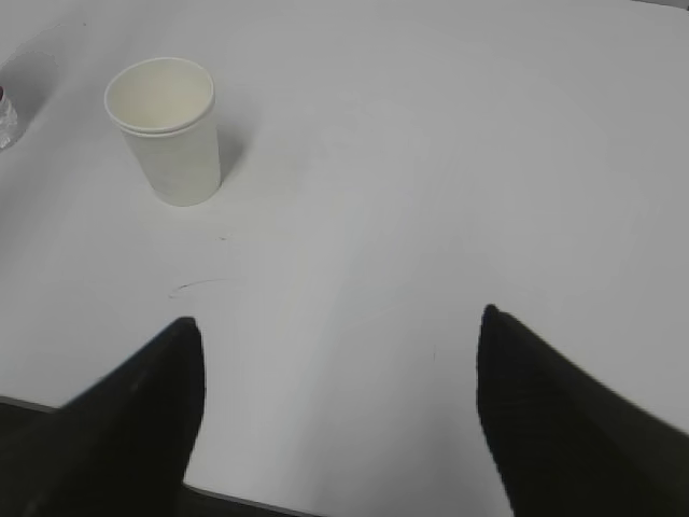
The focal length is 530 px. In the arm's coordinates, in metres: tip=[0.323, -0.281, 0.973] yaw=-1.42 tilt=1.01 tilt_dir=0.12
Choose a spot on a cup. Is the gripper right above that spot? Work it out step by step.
Cup: pixel (167, 129)
Going straight down, the gripper lands at: (321, 492)
Offset right in the image ≈ -0.099 m
Offset up in the image ≈ 0.198 m
Image right, in the arm's axes = (cos(yaw), sin(yaw)) = (cos(-1.42), sin(-1.42)) = (0.150, -0.989)
Image up, in the arm's axes = (-sin(yaw), cos(yaw)) = (0.989, 0.150)
Move = offset right · image right + offset up · image up = -0.099 · (0.150, -0.989) + 0.198 · (0.989, 0.150) = (0.181, 0.128) m
Goal = tip + move = (0.323, -0.281) + (0.181, 0.128) = (0.504, -0.153) m
Distance to move = √(0.181² + 0.128²) = 0.222 m
Lined up (within 0.02 m)? 0.222 ≥ 0.02, so no
